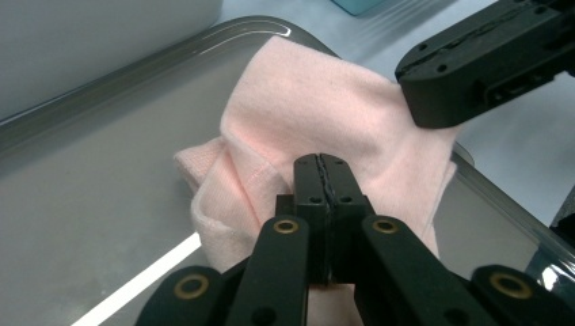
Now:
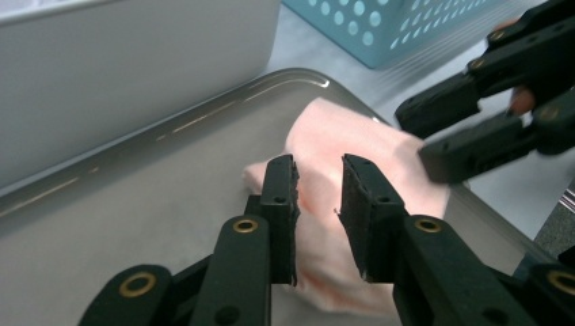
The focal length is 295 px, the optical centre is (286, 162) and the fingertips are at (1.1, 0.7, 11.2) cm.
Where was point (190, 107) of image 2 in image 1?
[129, 63]
